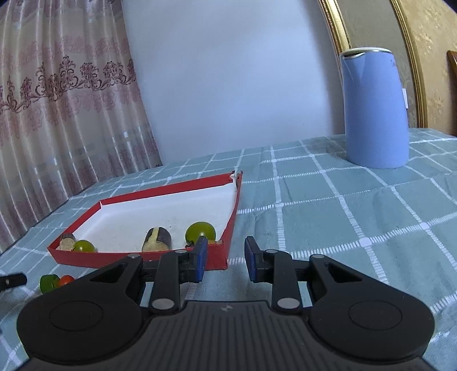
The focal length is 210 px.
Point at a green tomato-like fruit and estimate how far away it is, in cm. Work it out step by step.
Location: (200, 228)
Opposite edges: (185, 235), (214, 229)
Size in pixels = √((214 - 185)² + (235 - 229)²) = 30 px
Real size ≈ 3.4 cm
Distance = focal length · real size / size in pixels = 210 · 3.4 / 30 = 23.8 cm
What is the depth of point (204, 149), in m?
1.27
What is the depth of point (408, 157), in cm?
31.0
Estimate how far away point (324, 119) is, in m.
0.92
